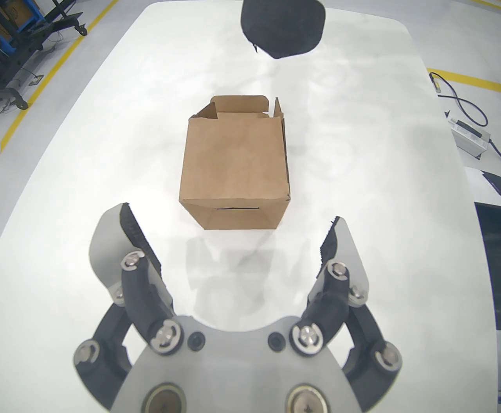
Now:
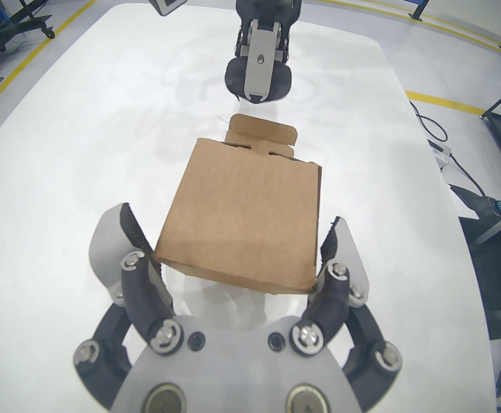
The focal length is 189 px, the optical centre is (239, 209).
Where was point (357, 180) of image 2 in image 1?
[372, 164]
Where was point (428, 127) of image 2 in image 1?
[467, 111]
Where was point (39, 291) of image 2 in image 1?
hidden
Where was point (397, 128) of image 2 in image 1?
[417, 114]
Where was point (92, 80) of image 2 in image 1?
[139, 81]
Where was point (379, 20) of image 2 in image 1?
out of view
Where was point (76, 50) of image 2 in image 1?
[121, 53]
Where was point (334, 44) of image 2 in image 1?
[358, 31]
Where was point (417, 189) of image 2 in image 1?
[432, 172]
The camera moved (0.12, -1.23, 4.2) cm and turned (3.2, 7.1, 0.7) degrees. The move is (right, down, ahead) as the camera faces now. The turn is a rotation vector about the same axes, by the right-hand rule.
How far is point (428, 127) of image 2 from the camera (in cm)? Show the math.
Same point in image 1: (467, 111)
Lens distortion: too large to triangulate
Depth ~ 113.3 cm
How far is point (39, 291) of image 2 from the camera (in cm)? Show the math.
Same point in image 1: hidden, so can't triangulate
Depth ~ 14.3 cm
